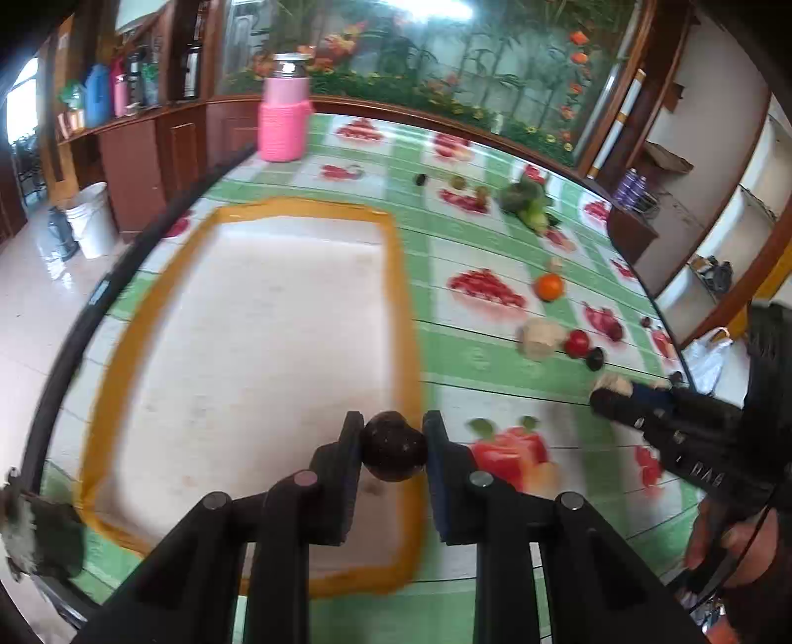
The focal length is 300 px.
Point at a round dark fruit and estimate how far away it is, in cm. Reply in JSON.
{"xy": [393, 445], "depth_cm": 10.6}
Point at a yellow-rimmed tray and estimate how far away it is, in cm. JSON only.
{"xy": [396, 277], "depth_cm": 23.1}
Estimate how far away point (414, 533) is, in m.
0.116
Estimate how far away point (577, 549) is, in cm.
4.6
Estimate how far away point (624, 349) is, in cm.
32.3
